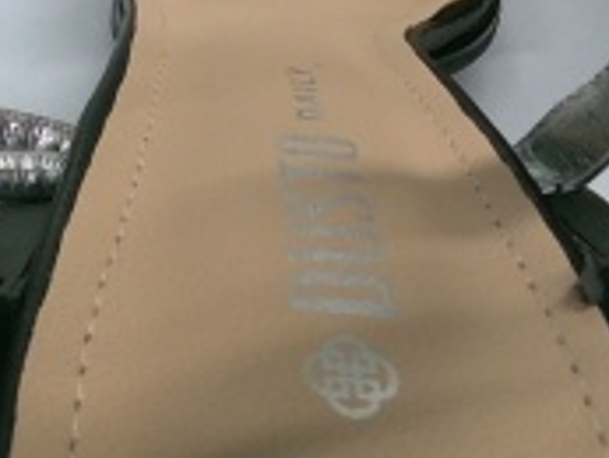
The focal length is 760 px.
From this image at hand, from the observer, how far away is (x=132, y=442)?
6.0 centimetres

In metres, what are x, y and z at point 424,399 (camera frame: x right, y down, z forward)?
(0.010, 0.015, 0.066)

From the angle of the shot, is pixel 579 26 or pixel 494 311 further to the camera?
pixel 579 26

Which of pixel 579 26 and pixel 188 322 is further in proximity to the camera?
pixel 579 26

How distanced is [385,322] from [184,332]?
19mm

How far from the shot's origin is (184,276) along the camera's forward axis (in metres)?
0.075

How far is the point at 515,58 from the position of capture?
198mm

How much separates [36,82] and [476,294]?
0.421 ft

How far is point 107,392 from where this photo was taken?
0.208 feet

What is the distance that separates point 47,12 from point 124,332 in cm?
13.9

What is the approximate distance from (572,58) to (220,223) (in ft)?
0.491

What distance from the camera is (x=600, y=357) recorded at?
7.2 cm

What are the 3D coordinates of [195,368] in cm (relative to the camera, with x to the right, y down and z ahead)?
(-1.0, 1.2, 6.6)

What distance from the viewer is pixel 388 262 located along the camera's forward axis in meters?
0.079

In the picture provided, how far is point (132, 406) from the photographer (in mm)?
63

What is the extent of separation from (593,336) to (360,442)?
1.04 inches

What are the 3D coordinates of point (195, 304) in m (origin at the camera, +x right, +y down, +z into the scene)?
(-0.010, 0.007, 0.072)

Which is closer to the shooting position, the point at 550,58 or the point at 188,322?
the point at 188,322

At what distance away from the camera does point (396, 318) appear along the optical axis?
0.073m

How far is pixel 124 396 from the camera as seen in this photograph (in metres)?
0.063
